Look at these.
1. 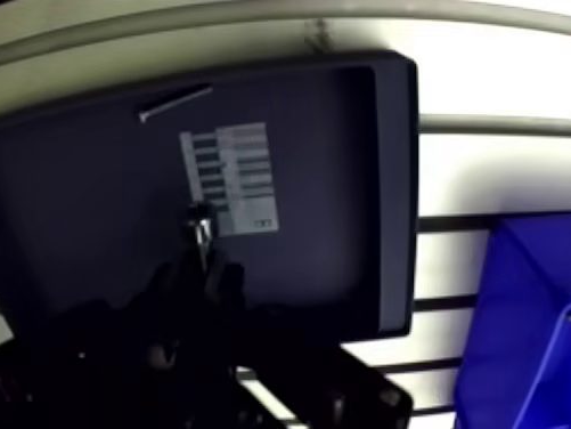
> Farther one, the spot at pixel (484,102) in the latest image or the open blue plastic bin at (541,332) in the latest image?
the spot at pixel (484,102) in the latest image
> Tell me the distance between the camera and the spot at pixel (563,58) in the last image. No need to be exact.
0.16 m
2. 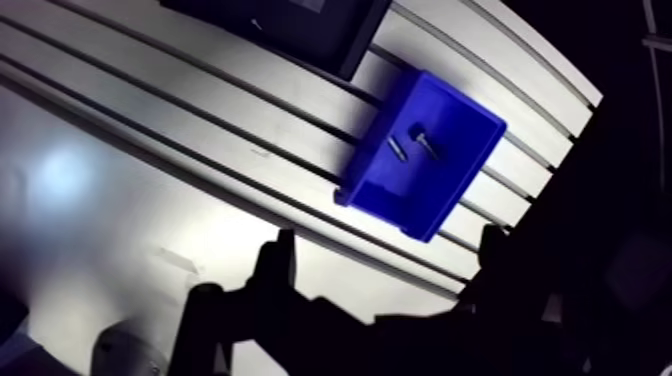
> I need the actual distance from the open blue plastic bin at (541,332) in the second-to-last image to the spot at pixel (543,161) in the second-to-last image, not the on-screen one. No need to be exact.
0.09 m
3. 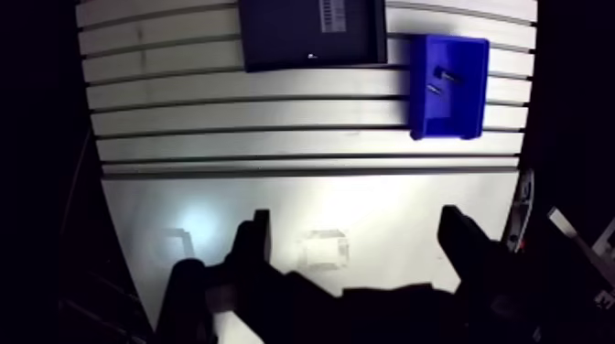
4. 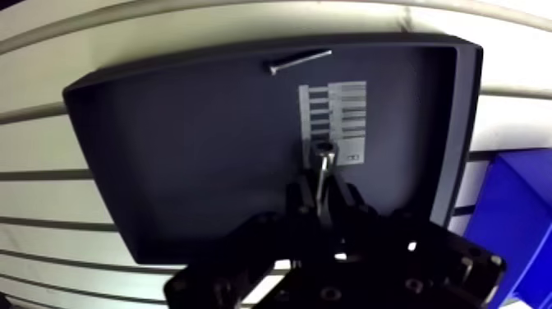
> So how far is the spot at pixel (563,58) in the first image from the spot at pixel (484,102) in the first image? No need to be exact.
0.05 m
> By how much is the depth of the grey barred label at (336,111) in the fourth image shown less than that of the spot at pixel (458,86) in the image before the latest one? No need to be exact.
0.35 m
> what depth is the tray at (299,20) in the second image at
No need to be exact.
0.36 m
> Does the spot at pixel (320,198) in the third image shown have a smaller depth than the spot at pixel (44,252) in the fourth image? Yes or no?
no
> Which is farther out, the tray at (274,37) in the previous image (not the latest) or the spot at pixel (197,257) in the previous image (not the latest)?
the spot at pixel (197,257) in the previous image (not the latest)
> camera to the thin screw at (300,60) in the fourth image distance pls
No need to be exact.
0.15 m
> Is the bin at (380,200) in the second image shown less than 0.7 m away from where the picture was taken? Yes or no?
yes
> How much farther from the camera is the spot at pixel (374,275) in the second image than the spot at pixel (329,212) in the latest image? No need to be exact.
0.31 m
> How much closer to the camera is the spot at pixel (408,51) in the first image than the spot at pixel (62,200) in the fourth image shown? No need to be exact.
0.04 m
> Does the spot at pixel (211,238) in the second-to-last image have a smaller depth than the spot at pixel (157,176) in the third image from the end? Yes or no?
no
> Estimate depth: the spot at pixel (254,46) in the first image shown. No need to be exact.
0.16 m
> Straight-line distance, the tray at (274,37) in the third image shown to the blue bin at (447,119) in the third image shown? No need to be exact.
0.31 m
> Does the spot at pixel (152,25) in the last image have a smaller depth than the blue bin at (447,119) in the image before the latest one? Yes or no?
yes
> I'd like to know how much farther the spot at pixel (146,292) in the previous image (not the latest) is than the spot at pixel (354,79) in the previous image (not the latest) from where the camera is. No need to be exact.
0.18 m
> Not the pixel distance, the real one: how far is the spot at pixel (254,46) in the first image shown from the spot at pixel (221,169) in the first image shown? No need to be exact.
0.05 m
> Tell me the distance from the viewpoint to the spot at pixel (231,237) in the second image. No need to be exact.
0.46 m
